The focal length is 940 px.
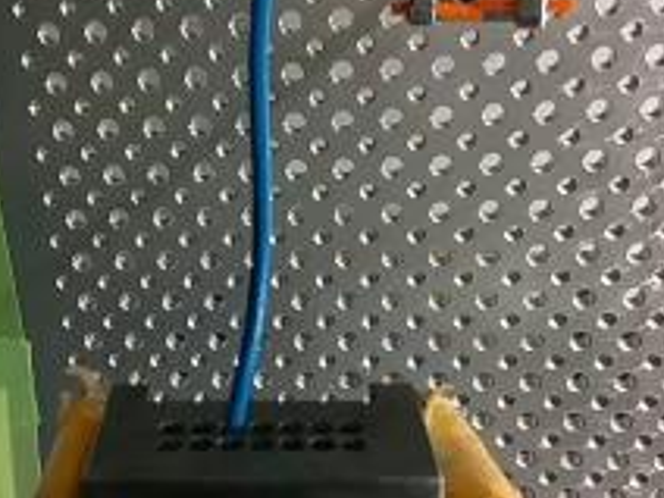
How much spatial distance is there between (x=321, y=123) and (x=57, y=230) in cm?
12.7

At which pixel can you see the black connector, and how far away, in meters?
[283,490], 0.112 meters

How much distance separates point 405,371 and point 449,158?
0.099 m

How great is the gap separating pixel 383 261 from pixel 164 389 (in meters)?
0.122

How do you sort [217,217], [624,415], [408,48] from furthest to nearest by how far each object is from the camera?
[624,415] → [217,217] → [408,48]

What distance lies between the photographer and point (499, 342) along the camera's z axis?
16.72 inches

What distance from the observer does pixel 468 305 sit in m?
0.419

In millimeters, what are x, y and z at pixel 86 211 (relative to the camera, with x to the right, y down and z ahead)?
(-109, -17, 411)

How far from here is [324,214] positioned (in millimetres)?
407

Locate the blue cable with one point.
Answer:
(261, 186)

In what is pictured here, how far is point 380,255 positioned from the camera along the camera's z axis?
1.353 feet

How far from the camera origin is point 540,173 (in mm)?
397

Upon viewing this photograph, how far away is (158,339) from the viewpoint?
43.2 cm

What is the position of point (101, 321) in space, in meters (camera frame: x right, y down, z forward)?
(-0.107, 0.033, 0.430)

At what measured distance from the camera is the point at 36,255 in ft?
1.378

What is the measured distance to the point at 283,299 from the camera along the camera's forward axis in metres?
0.421

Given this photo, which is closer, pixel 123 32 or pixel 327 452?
pixel 327 452

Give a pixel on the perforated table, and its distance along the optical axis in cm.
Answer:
(549, 261), 41.0 cm

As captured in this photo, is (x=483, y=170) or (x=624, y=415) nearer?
(x=483, y=170)

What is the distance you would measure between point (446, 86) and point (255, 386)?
161mm
